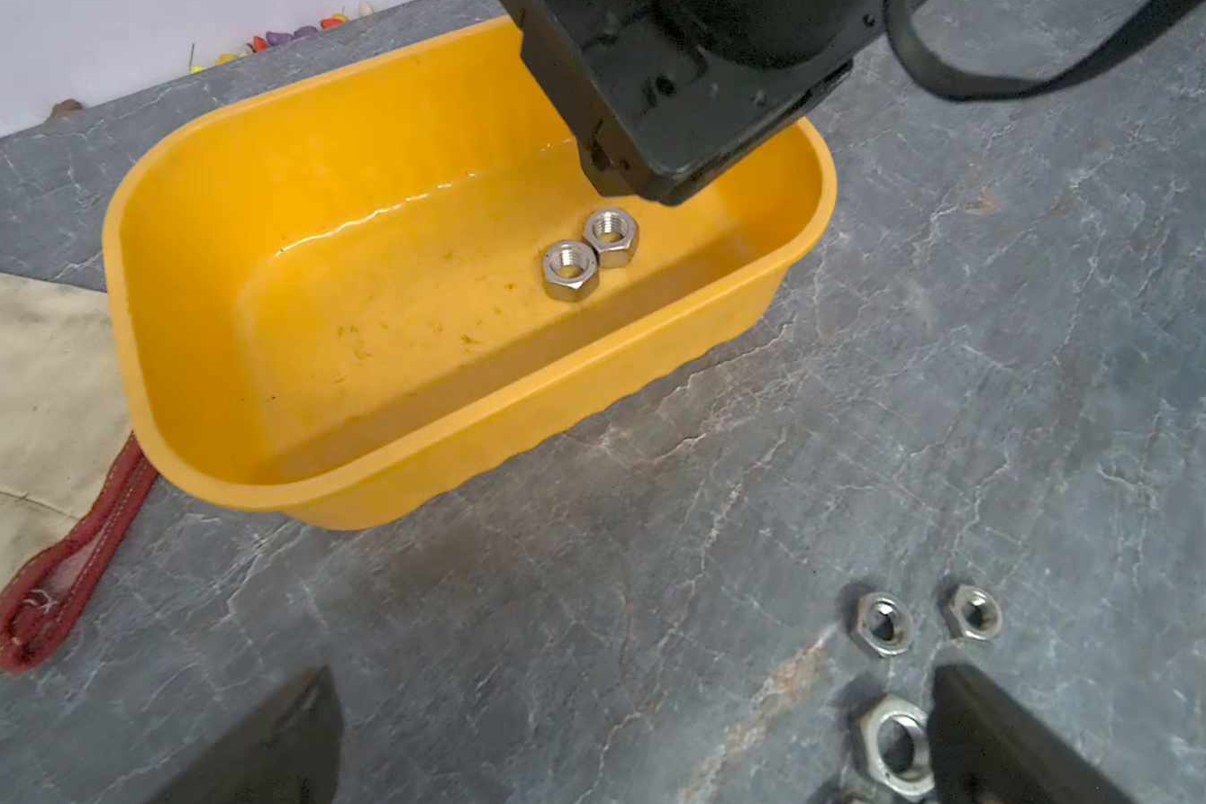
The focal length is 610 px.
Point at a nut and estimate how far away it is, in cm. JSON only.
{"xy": [567, 265], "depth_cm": 27.8}
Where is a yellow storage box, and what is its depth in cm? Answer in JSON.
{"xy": [351, 351], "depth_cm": 25.9}
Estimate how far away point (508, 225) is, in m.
0.29
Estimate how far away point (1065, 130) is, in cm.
34.2
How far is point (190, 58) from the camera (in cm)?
37.7
